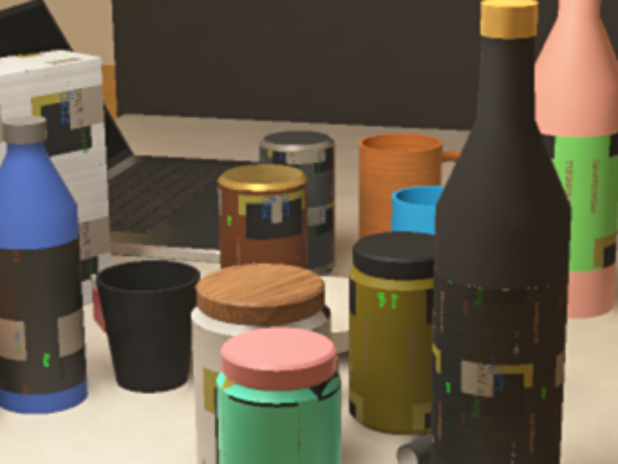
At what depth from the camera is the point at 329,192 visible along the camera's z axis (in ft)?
4.354

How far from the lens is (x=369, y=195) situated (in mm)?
1393

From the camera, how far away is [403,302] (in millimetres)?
986

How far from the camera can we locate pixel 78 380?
106.6 centimetres

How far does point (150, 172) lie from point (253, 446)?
0.858m

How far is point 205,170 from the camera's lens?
1.672 metres

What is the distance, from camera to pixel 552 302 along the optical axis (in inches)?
33.57

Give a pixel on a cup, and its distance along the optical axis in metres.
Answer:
(149, 322), 1.067 metres

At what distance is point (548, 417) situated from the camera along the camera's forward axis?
0.873 meters

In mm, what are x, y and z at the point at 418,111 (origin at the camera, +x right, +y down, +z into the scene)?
(136, -151, 1915)

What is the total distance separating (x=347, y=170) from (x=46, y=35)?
37.1 cm

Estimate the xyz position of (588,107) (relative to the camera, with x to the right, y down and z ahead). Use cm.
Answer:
(21.5, -9.6, 118.9)

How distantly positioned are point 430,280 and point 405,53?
3.095 ft

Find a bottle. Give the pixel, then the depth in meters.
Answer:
[501, 302], 0.843 meters

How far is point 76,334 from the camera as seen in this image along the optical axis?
105.8 cm
